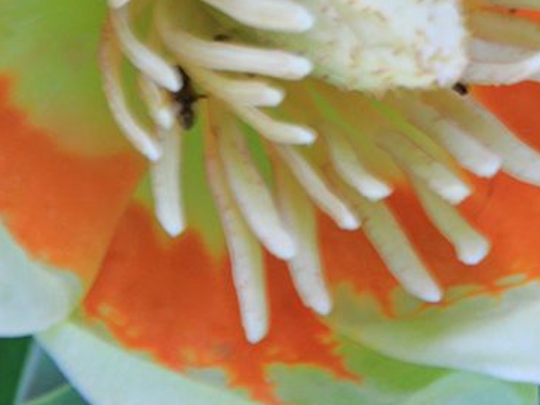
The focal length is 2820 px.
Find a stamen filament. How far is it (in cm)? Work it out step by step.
Position in the image: (239, 248)
Edge pixels: (209, 128), (261, 340)
Apparent size = sqrt((261 - 209)^2 + (340 - 128)^2) = 218 px
True size ≈ 1.5 cm
Distance = focal length * true size / apparent size = 2820 * 1.5 / 218 = 19.4 cm
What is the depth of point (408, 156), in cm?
19.7
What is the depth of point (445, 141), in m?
0.195
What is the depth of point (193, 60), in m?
0.191
